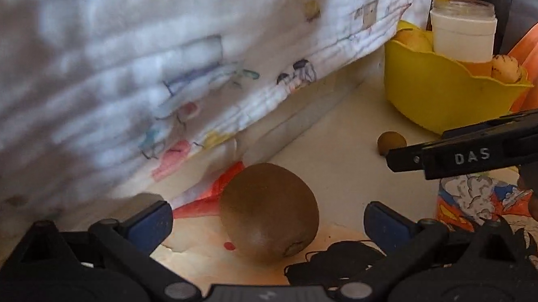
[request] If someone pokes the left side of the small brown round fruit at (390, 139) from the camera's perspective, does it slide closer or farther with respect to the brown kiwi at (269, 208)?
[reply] farther
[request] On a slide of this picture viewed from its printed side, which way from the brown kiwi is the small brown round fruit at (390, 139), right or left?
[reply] right
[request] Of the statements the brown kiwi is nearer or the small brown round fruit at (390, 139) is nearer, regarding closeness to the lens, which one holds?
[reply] the brown kiwi is nearer
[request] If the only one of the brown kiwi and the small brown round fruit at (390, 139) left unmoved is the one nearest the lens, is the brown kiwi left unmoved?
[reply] yes
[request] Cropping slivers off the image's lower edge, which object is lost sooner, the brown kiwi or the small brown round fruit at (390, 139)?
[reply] the brown kiwi
